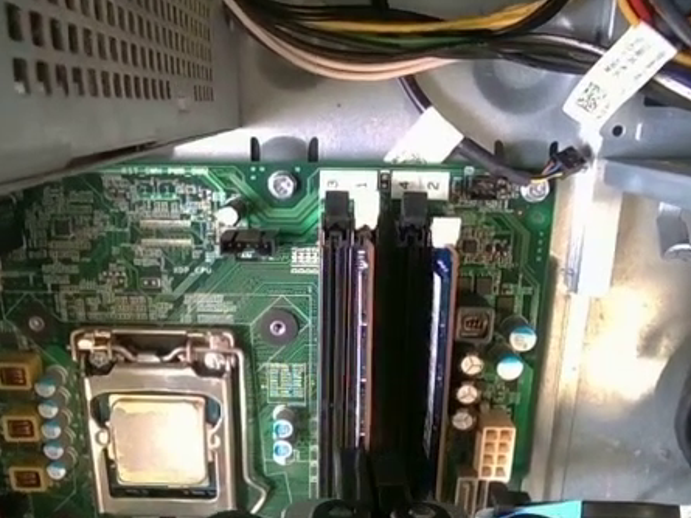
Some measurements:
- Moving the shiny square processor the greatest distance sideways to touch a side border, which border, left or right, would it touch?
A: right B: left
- A
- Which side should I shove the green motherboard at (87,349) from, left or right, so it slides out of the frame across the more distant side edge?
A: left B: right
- A
